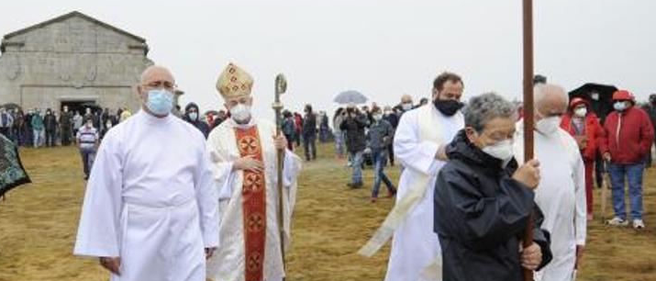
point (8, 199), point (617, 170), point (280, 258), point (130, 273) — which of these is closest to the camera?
point (130, 273)

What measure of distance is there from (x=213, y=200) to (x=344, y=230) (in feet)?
18.7

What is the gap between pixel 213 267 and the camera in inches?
206

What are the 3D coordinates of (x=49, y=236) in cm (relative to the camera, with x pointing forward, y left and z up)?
(994, 418, -144)

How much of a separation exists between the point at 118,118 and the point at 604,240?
23.6 meters

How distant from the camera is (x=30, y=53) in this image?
3320cm

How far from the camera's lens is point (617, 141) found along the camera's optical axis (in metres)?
9.69

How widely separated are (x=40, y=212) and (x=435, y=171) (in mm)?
9392

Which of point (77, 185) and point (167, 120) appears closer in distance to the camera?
point (167, 120)

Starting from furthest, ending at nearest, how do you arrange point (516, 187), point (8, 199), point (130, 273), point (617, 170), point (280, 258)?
point (8, 199)
point (617, 170)
point (280, 258)
point (130, 273)
point (516, 187)

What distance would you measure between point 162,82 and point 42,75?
3230 centimetres

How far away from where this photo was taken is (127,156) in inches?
156

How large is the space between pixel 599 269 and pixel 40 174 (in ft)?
54.7

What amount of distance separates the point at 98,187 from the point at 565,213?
2757 millimetres

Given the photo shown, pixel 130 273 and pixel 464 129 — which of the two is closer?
pixel 464 129

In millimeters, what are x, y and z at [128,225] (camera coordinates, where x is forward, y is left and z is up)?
(3945, 1172, -500)

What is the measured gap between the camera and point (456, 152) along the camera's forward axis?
3.22 metres

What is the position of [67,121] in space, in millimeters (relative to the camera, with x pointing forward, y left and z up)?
(29716, 11647, 840)

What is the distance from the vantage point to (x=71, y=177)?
18.3 m

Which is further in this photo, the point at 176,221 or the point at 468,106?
the point at 176,221

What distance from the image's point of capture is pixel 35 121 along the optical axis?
28114 millimetres

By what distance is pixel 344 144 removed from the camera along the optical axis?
82.6 feet

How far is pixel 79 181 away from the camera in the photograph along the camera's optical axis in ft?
57.5
